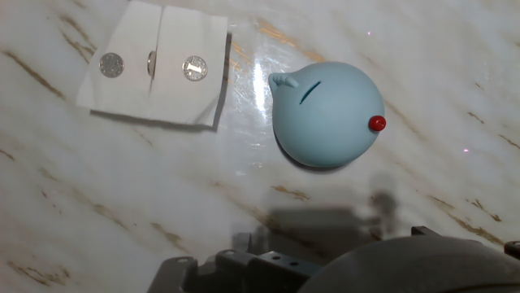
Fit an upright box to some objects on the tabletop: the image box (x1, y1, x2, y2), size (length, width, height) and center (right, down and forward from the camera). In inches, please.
- blue piggy bank: [269, 63, 386, 168]; [3.8, 3.7, 4.3]; [2.4, -1.2, 14.6] in

